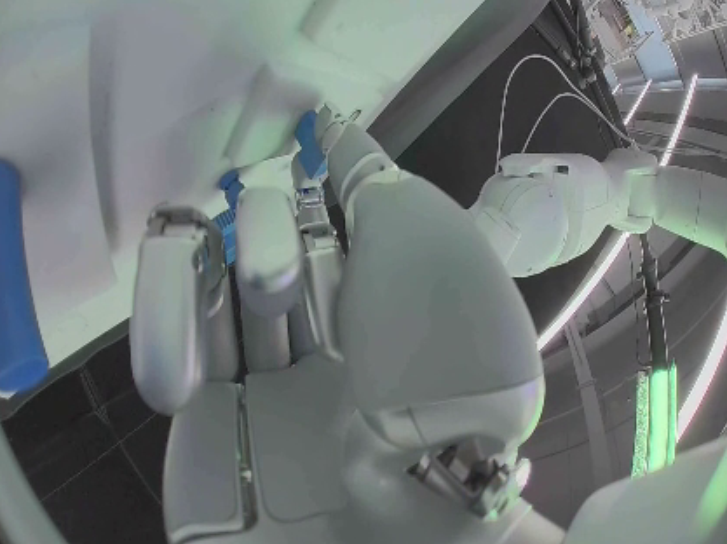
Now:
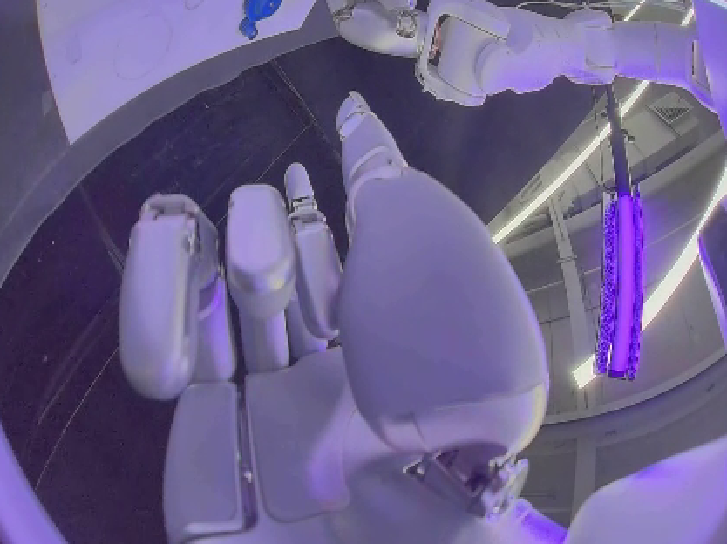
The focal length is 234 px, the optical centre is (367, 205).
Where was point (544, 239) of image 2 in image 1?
[560, 362]
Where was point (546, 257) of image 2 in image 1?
[563, 382]
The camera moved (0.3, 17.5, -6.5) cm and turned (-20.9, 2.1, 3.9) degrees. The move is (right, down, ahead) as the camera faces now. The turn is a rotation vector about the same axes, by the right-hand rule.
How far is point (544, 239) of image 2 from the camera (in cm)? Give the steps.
Match in image 1: (560, 362)
Lens distortion: too large to triangulate
Depth ≈ 245.4 cm
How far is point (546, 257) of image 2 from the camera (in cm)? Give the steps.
Match in image 1: (563, 382)
Lens distortion: too large to triangulate
Depth ≈ 230.9 cm
